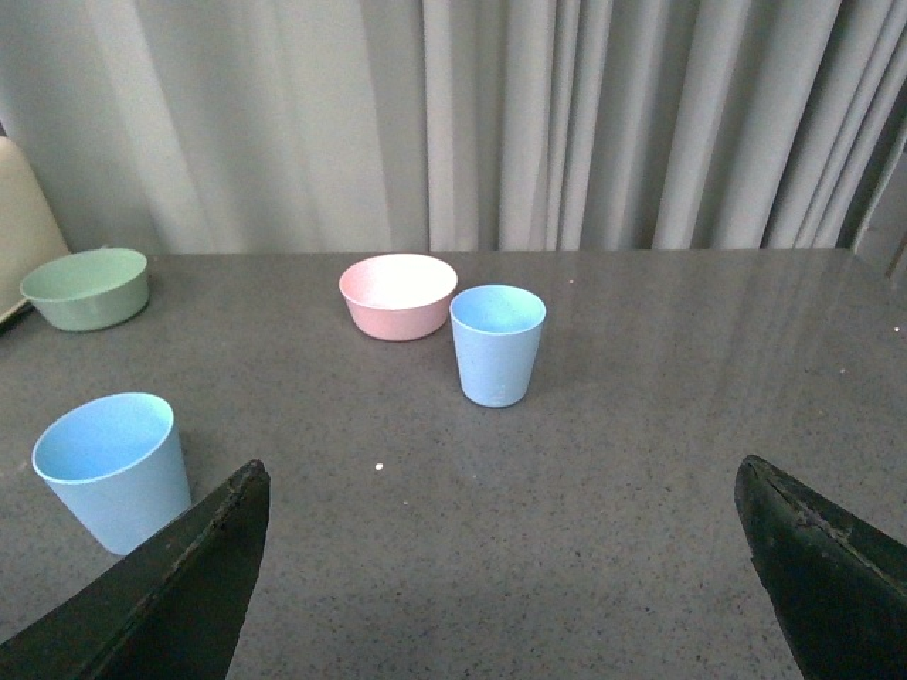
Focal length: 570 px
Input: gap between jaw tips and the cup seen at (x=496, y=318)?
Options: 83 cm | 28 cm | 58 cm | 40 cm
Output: 40 cm
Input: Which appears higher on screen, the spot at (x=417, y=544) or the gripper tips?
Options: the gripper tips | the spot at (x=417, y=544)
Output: the gripper tips
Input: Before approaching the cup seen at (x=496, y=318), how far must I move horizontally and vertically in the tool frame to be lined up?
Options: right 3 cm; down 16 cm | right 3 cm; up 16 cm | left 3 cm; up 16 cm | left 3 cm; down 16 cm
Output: right 3 cm; down 16 cm
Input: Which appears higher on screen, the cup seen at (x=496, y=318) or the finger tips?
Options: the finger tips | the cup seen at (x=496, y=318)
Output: the cup seen at (x=496, y=318)
